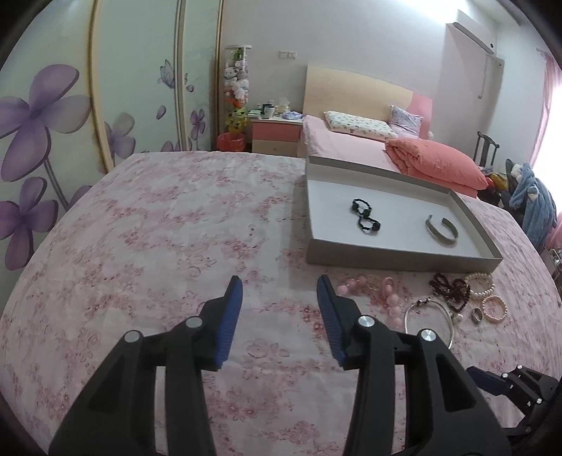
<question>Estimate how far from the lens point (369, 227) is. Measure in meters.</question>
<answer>around 0.273m</answer>
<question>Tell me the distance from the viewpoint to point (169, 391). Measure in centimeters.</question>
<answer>around 4.2cm</answer>
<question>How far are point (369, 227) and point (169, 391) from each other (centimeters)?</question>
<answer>around 28.0cm</answer>
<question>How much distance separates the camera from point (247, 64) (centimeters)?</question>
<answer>around 157.3cm</answer>
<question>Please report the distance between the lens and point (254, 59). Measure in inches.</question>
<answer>around 64.5in</answer>
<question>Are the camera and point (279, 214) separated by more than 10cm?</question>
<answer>yes</answer>
